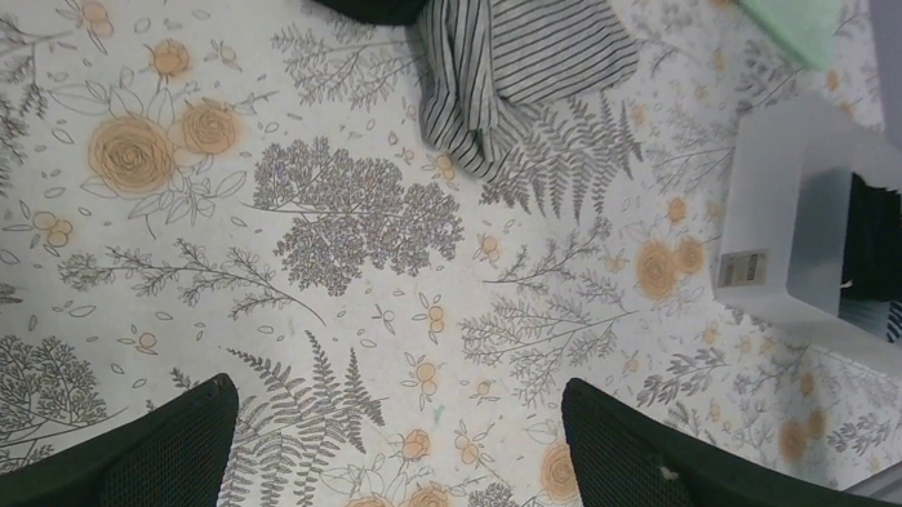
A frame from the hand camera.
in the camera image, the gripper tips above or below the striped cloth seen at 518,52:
Below.
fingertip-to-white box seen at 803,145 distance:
434 mm.
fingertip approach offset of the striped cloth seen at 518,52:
268 mm.
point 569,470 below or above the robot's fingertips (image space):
Below.
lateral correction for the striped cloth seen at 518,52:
Right.
